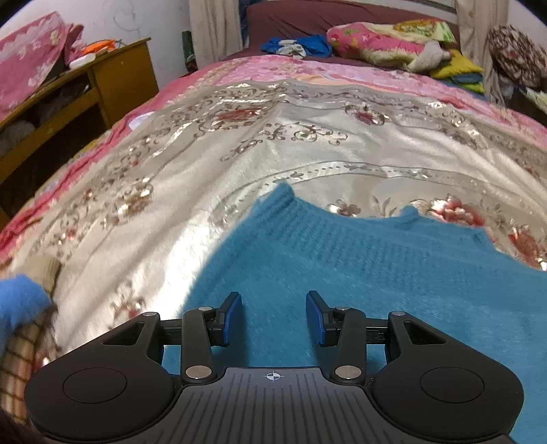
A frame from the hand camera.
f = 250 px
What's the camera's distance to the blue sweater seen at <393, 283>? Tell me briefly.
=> 19.0 cm.
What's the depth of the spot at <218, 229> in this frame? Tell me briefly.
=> The depth is 27.4 cm.
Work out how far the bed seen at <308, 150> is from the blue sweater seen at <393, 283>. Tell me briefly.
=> It's about 25.1 cm.
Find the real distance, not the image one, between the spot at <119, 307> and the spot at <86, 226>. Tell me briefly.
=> It comes to 18.4 cm.
